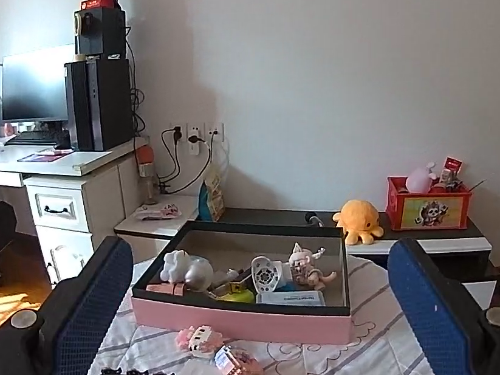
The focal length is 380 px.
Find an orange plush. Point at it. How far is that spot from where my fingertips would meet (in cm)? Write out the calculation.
Where the fingertips would meet: at (260, 247), depth ~ 12.9 cm
Orange plush: at (359, 220), depth ~ 132.1 cm
Ahead = object depth - fingertip depth = 132.1 - 12.9 = 119.2 cm
Right of the fingertips ~ 37.3 cm
Down from the fingertips ~ 24.3 cm
Distance = sqrt(ahead**2 + right**2 + down**2) = sqrt(119.2**2 + 37.3**2 + 24.3**2) = 127.2 cm
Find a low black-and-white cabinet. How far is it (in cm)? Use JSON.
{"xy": [435, 244], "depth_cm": 124.5}
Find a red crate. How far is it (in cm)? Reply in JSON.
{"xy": [429, 205], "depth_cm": 134.6}
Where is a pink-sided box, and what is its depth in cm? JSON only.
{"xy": [241, 320], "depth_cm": 42.0}
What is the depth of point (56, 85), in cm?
158.5
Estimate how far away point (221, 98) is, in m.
1.627
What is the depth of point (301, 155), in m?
1.612
